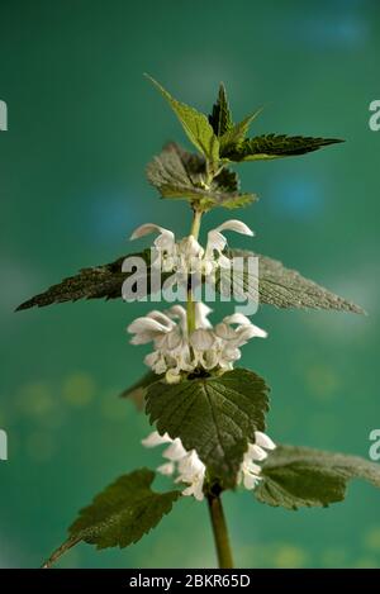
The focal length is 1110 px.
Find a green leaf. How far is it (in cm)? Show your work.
Location: (89, 284)
Endpoints: (17, 308), (150, 264)
Span in the image = √((150 - 17)² + (308 - 264)²) = 140 px
True span ≈ 4.0 cm
Depth = focal length · true span / span in the image = 1110 · 4.0 / 140 = 31.7 cm
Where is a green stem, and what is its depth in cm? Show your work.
Location: (189, 290)
Endpoints: (189, 334), (196, 210)
Span in the image = √((196 - 189)² + (334 - 210)²) = 124 px
True span ≈ 3.7 cm
Depth = focal length · true span / span in the image = 1110 · 3.7 / 124 = 33.1 cm
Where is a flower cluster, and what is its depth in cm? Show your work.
Location: (193, 345)
Endpoints: (131, 341), (266, 334)
Span in the image = √((266 - 131)² + (341 - 334)²) = 135 px
True span ≈ 4.1 cm
Depth = focal length · true span / span in the image = 1110 · 4.1 / 135 = 33.7 cm
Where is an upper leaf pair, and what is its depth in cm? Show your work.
Location: (232, 134)
Endpoints: (148, 76), (336, 142)
Span in the image = √((336 - 148)² + (142 - 76)²) = 199 px
True span ≈ 5.8 cm
Depth = focal length · true span / span in the image = 1110 · 5.8 / 199 = 32.4 cm
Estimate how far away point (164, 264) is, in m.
0.325
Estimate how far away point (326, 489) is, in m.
0.358
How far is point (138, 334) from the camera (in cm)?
34.7
